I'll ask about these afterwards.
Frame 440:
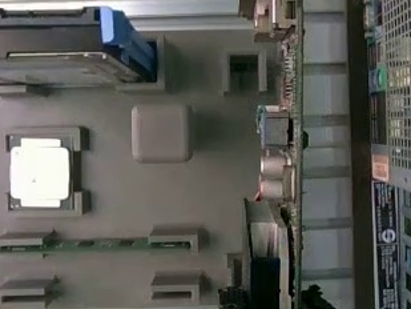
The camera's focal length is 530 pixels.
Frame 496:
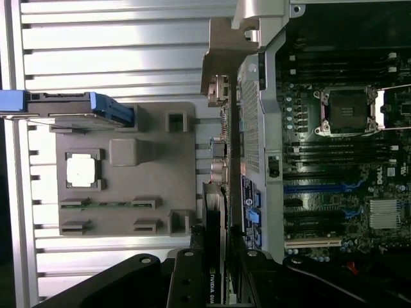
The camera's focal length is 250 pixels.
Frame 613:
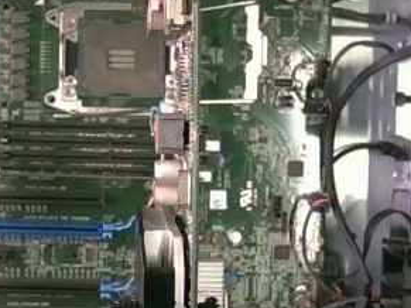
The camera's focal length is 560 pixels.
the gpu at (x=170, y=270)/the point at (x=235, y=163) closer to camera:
the gpu at (x=170, y=270)
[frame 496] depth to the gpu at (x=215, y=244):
13.9 centimeters
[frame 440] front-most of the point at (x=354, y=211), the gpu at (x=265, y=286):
the gpu at (x=265, y=286)
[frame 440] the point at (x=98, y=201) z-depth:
40.4 centimeters
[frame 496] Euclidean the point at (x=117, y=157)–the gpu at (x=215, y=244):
15.9 centimeters
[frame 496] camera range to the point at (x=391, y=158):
38.3 centimeters
